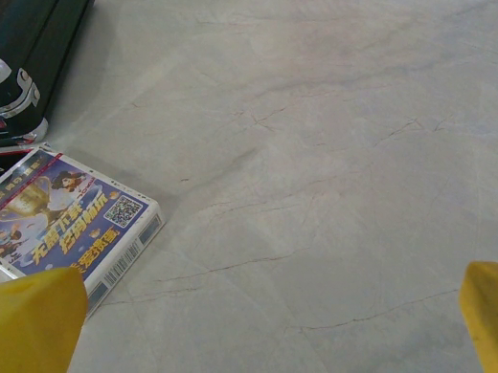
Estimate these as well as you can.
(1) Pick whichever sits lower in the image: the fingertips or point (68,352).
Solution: In the image, point (68,352) appears lower than the fingertips.
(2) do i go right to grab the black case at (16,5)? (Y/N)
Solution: N.
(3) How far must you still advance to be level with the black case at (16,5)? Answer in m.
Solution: 0.176 meters forward.
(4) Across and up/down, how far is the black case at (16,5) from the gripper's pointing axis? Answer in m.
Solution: Move 0.156 meters left and 0.048 meters up.
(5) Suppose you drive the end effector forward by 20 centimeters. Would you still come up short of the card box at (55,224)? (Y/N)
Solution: N.
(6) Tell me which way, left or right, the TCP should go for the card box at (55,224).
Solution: Going by the photo, left.
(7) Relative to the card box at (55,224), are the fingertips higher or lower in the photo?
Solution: The fingertips are lower in the photo.
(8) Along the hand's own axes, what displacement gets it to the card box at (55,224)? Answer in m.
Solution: Go 0.102 meters left, 0.040 meters down and 0.074 meters forward.
